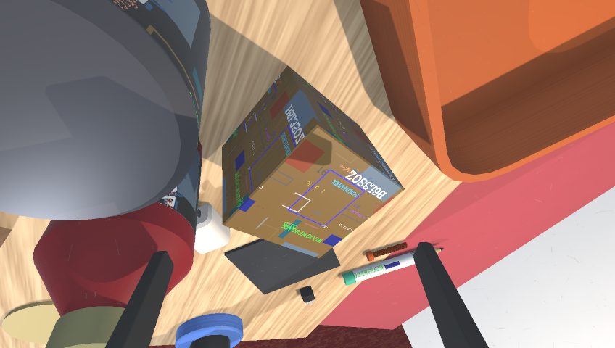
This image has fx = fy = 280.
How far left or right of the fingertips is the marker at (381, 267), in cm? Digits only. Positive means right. 11.2
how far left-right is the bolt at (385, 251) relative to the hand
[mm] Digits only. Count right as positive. 112
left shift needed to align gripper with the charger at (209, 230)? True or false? True.
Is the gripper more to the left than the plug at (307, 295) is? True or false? True.
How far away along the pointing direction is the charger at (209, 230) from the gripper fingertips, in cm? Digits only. 8.3
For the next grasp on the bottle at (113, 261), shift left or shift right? left
